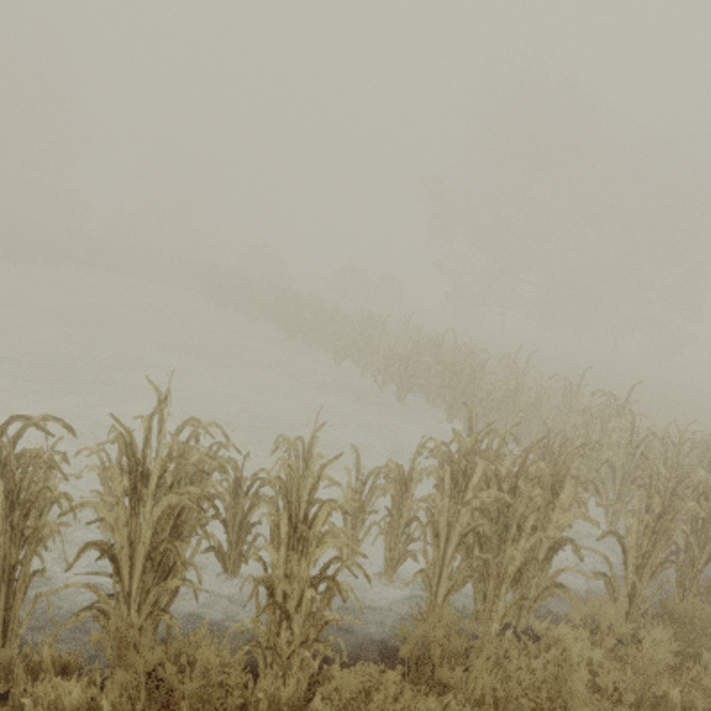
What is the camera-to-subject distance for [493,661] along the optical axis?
13.8 feet

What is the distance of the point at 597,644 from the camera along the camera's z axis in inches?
190

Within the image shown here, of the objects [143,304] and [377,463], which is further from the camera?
[143,304]

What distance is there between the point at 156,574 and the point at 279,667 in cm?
114

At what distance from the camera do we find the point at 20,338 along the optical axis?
16.2 metres

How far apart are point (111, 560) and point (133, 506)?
398 mm

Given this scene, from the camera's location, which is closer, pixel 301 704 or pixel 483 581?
pixel 301 704

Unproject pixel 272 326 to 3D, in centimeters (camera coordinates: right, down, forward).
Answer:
(-348, -115, 2548)

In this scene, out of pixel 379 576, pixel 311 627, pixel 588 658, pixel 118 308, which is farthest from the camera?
pixel 118 308

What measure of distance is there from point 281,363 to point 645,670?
48.4ft

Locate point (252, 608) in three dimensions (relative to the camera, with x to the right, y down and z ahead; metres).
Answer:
(-0.96, 2.41, 5.33)

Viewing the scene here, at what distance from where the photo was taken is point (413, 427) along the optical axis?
43.1 ft

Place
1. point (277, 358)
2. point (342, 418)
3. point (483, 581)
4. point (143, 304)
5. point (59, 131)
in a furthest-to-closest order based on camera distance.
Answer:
point (59, 131) → point (143, 304) → point (277, 358) → point (342, 418) → point (483, 581)

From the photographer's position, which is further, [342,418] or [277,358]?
[277,358]

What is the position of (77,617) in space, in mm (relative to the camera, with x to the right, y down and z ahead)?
(-1883, 1805, 3956)

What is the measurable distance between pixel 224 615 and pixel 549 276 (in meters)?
34.9

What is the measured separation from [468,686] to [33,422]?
3795 mm

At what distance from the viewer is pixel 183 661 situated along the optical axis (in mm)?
3589

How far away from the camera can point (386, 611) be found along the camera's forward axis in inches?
219
